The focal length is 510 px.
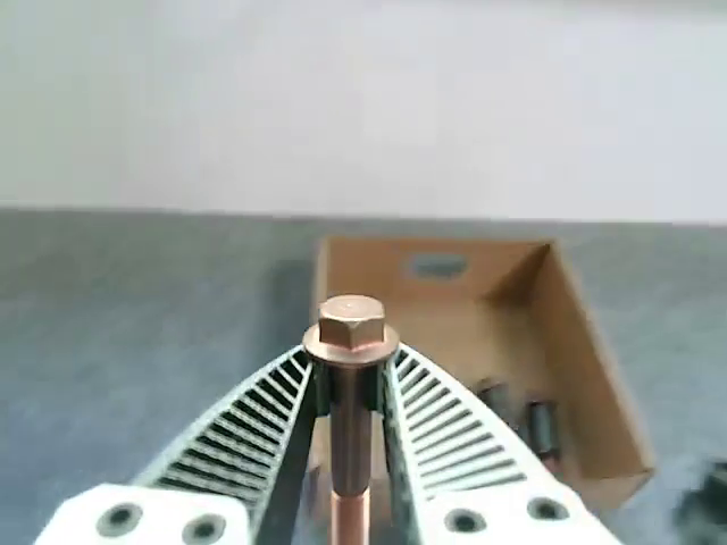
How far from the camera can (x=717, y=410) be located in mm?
369

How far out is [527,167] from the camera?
47.4 cm

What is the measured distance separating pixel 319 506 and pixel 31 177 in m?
0.381

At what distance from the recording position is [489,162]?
0.468 meters

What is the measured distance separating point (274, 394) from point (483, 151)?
39.9cm

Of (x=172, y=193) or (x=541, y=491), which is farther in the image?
(x=172, y=193)

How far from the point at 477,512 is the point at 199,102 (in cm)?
40.8

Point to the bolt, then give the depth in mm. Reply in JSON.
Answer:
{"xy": [350, 455], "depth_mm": 125}

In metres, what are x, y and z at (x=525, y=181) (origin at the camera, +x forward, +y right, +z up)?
(0.484, 0.153, 0.086)

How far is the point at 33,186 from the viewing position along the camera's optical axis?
462 mm

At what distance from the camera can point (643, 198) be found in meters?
0.504

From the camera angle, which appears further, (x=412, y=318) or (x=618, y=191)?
(x=618, y=191)

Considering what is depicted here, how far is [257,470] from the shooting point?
85 millimetres

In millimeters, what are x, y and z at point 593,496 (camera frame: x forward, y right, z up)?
(288, 129, -126)

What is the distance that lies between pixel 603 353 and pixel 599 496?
0.280 feet

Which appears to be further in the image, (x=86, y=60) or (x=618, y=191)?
(x=618, y=191)

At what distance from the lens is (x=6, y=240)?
46.7 centimetres

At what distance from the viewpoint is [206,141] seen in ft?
1.439
